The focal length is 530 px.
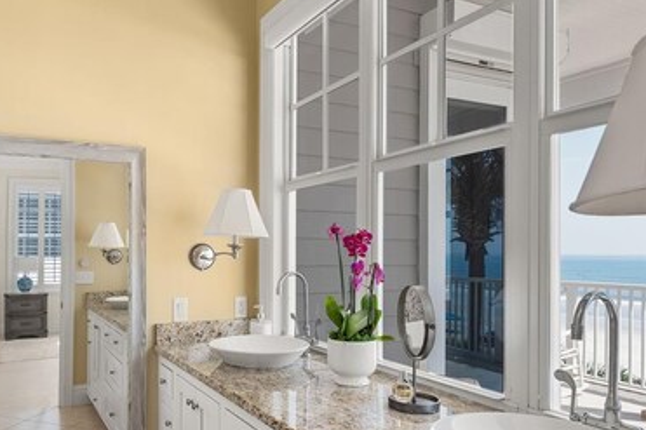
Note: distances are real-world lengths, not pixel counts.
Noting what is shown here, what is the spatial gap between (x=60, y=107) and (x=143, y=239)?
0.71 meters

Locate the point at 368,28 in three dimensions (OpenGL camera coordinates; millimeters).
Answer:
(168, 765, -2335)

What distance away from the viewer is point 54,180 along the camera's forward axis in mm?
2262

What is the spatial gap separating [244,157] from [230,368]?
4.03ft

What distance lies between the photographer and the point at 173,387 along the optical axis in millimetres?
2236

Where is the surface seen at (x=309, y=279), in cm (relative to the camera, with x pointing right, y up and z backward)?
(-8, -34, -274)

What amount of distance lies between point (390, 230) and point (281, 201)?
0.59m

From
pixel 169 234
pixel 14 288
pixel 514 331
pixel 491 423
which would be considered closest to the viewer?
pixel 491 423

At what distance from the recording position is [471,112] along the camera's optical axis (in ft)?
6.45

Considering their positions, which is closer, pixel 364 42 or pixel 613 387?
pixel 613 387

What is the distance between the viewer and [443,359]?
2.25 meters

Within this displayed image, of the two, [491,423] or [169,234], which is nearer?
[491,423]

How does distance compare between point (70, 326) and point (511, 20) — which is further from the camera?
point (70, 326)

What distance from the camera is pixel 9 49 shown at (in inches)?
86.4

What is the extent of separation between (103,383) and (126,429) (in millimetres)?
246

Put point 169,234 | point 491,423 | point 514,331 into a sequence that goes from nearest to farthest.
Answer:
point 491,423
point 514,331
point 169,234

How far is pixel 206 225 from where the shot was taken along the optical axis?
2.66 metres

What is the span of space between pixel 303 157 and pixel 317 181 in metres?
0.24

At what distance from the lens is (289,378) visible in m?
1.89

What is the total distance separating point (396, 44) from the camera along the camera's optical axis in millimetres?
2325

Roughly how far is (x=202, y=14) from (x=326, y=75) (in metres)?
0.75

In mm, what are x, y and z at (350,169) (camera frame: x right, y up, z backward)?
(107, 193, -2412)

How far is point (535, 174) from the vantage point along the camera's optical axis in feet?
5.36
